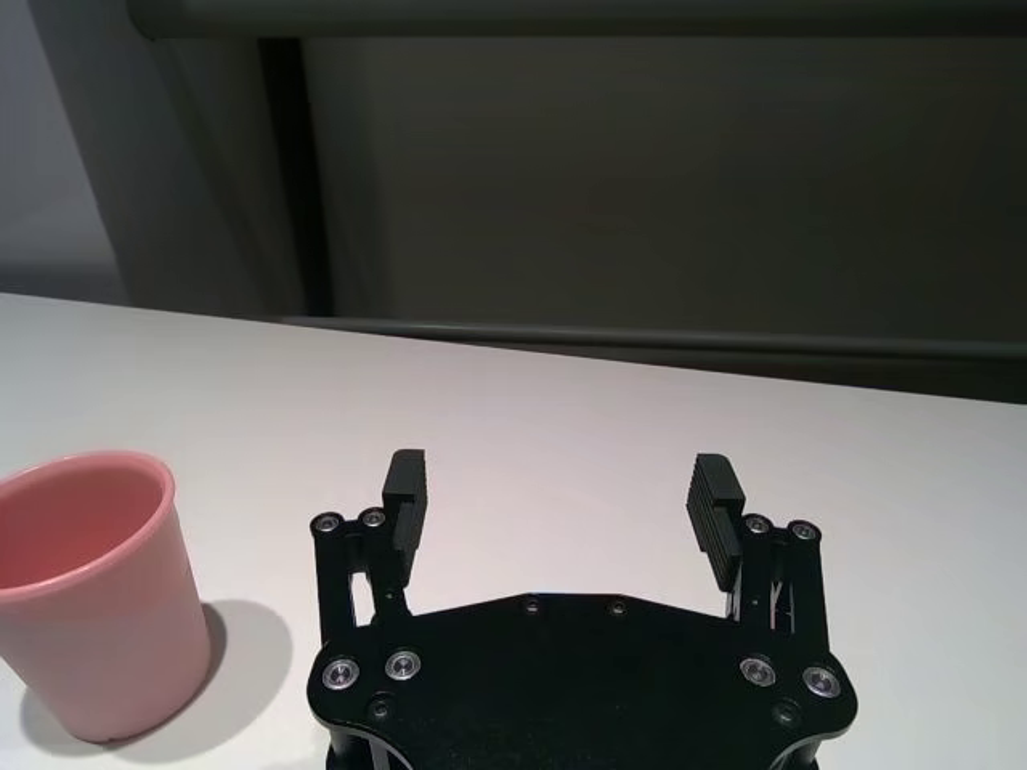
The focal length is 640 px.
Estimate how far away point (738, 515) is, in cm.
15.0
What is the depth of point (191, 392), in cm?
42.6
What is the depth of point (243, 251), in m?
0.828
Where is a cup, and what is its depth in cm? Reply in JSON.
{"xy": [95, 594], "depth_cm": 18.6}
